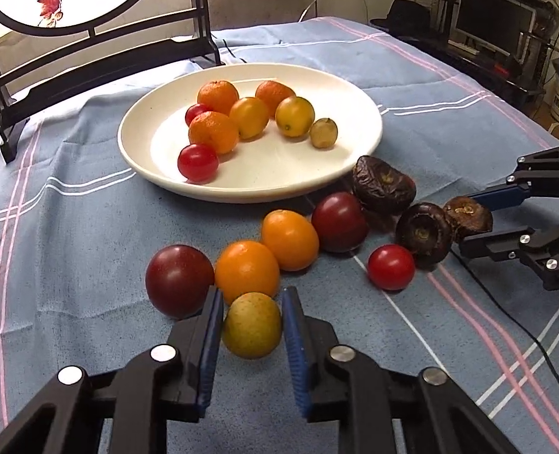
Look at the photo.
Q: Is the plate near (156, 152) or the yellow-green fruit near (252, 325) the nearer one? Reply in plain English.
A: The yellow-green fruit is the nearer one.
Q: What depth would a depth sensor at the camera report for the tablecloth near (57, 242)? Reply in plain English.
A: Around 192 mm.
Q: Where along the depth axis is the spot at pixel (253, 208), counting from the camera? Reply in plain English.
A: Its depth is about 231 mm.
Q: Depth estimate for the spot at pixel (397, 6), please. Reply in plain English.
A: About 992 mm from the camera.
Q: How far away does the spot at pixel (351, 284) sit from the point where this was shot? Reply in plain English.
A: Estimated at 189 mm.
